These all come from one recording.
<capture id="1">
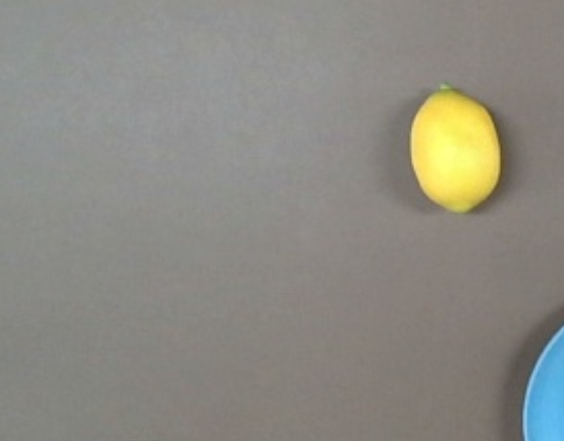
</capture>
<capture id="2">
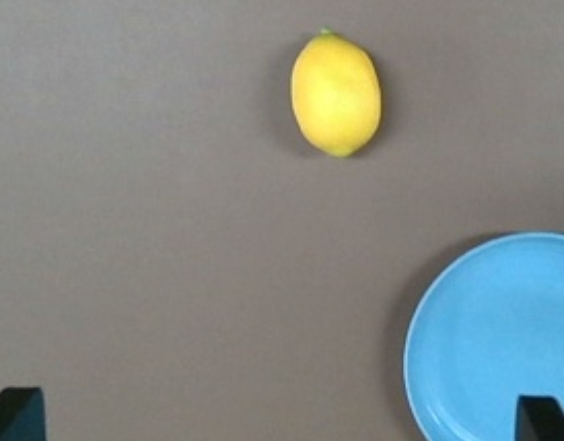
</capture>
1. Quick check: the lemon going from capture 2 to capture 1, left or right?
right
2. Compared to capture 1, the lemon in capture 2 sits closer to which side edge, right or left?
left
